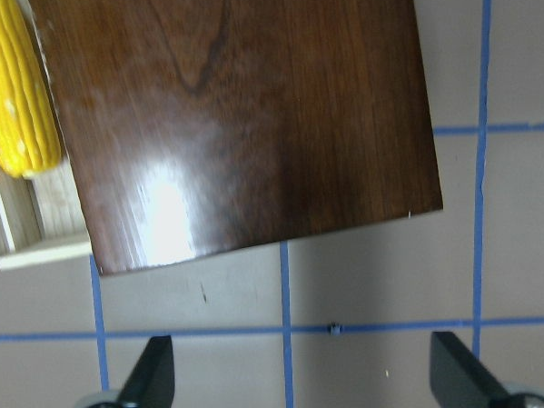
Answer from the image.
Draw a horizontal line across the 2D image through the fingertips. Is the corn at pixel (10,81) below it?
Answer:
No.
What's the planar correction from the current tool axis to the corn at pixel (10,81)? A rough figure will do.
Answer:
Move the gripper 0.22 m to the left and 0.13 m up.
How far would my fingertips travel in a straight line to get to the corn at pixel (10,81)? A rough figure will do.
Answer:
Close to 0.32 m.
